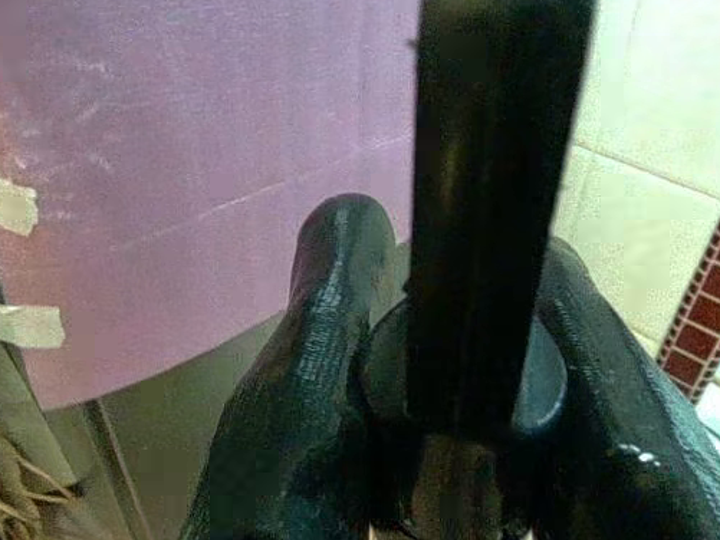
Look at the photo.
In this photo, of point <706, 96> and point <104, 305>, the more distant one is point <706, 96>.
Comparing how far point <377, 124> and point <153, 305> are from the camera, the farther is point <377, 124>.
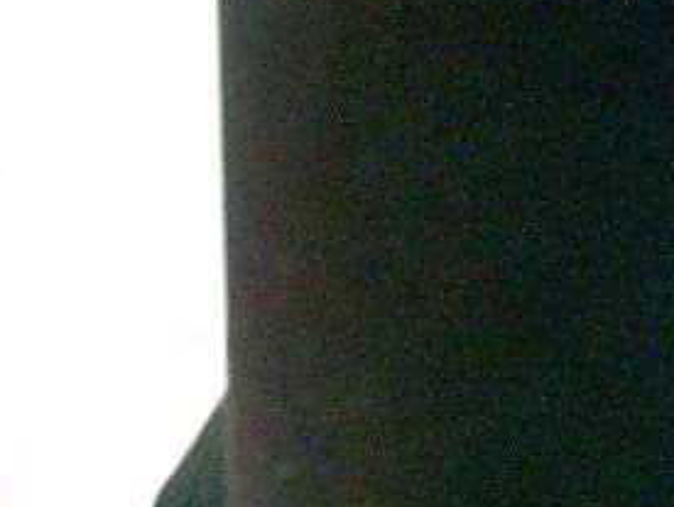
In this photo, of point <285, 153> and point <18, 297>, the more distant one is point <18, 297>.
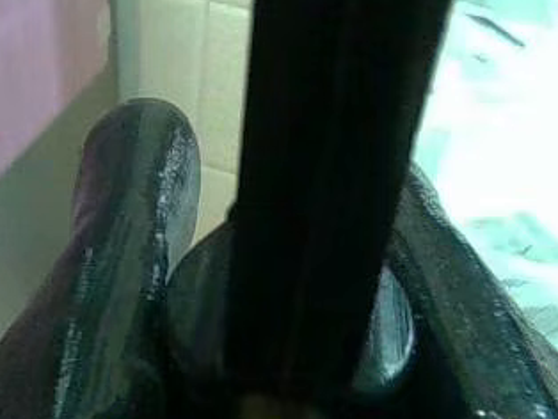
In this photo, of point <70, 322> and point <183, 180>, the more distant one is point <183, 180>.
